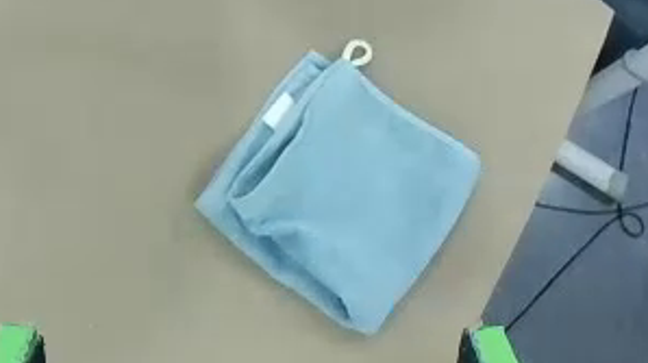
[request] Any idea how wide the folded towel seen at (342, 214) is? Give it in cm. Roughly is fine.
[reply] around 18 centimeters
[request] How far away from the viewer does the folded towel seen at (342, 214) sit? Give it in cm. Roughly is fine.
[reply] around 61 centimeters
